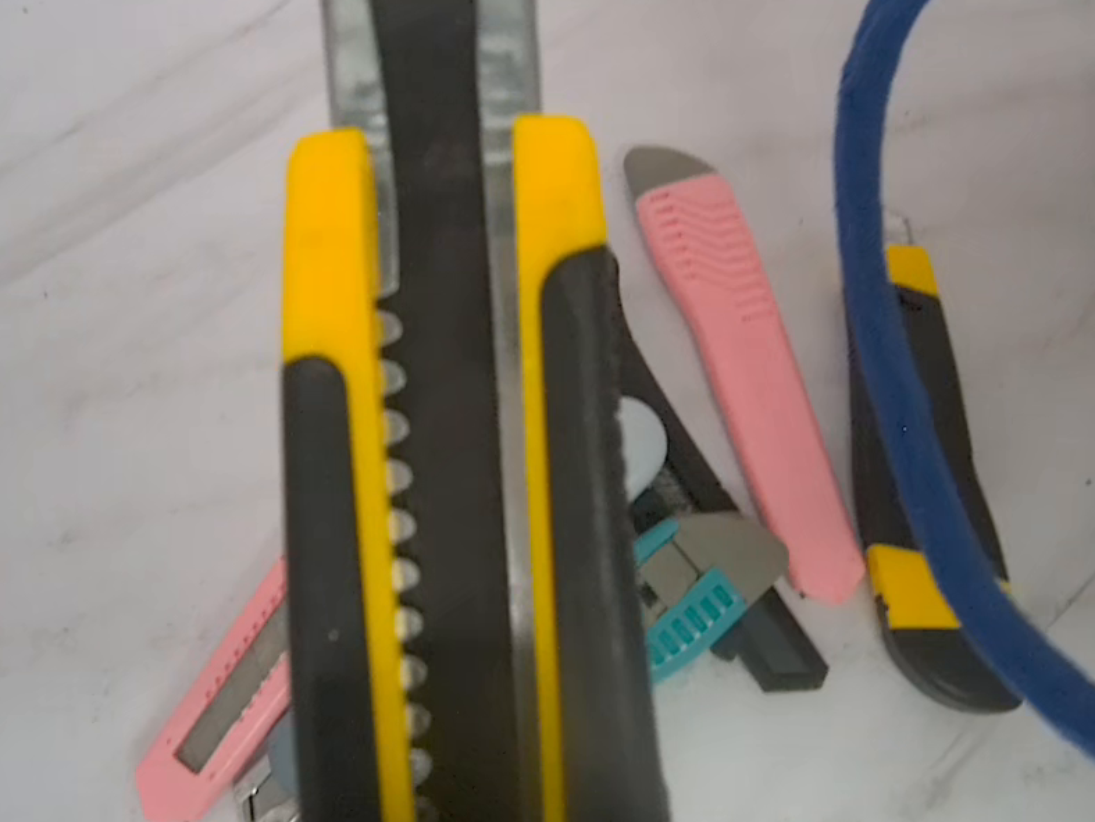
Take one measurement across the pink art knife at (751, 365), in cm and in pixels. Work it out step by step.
Real size ≈ 15.6 cm
Edge pixels: (660, 147), (847, 595)
Size in pixels = sqrt((847 - 660)^2 + (595 - 147)^2) = 485 px
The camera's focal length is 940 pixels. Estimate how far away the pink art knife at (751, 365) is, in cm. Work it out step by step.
Distance = focal length * real size / size in pixels = 940 * 15.6 / 485 = 30.2 cm
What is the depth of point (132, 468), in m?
0.31
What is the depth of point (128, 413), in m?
0.32
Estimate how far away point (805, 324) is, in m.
0.33
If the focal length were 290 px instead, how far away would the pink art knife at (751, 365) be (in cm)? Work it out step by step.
Distance = focal length * real size / size in pixels = 290 * 15.6 / 485 = 9.3 cm
